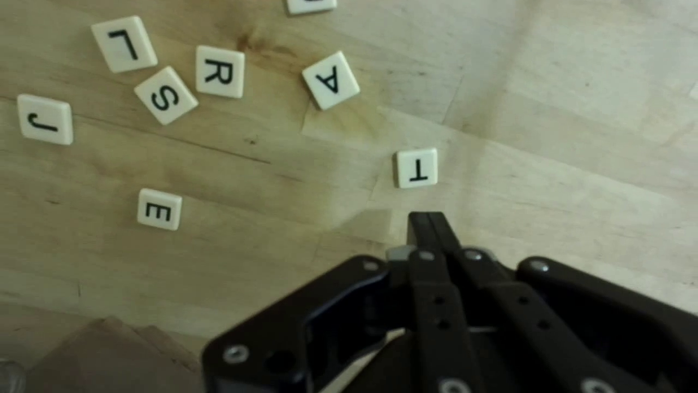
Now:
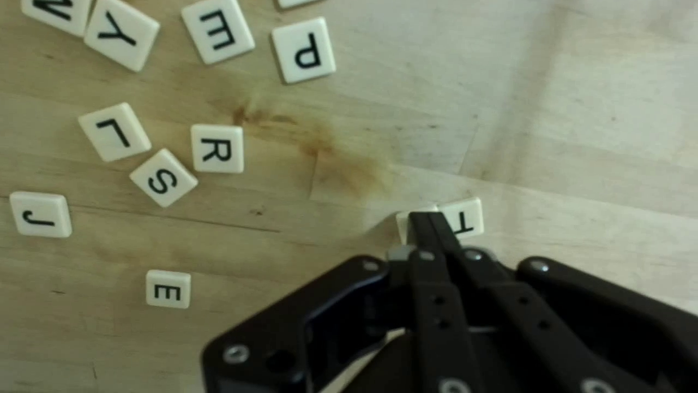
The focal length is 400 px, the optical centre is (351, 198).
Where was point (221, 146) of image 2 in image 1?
[223, 69]
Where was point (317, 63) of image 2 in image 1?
out of view
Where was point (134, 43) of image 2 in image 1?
out of view
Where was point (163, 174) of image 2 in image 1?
[166, 91]
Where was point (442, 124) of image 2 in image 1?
[430, 72]
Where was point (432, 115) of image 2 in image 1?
[422, 62]
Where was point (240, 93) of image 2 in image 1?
[246, 20]
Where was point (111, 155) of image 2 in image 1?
[119, 66]
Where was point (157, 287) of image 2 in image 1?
[148, 205]
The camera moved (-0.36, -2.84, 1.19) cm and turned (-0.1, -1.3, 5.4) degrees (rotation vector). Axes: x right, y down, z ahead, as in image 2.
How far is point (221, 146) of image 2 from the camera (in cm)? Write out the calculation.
In image 1: (223, 69)
Lens distortion: small
Corrected for the turn = (223, 69) rotated by (0.1, 1.3, -5.4) degrees = (221, 81)
Disparity in y = 81 − 146 = -65 px
Pixels from centre = 81 − 198 = -117 px
Depth = (focal length × move down − pixels from centre × move ahead) ÷ disparity = (400 × (-2.84) − (-117) × 1.19) ÷ (-65) = (-1136 − (-139.23)) ÷ (-65) = -996.77 ÷ (-65) = 15.3 cm
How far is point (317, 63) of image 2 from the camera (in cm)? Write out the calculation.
In image 1: out of view, so can't triangulate
Depth by eye ≈ 14.2 cm
